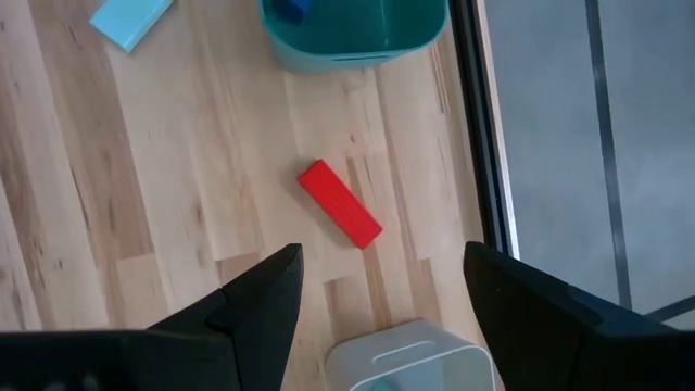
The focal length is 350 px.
1. does the gripper need to shift right to line up with the red bar at (339, 203)
No.
2. How far does the arm still need to advance before the fingertips are even with the red bar at (339, 203) in cm?
Approximately 20.7cm.
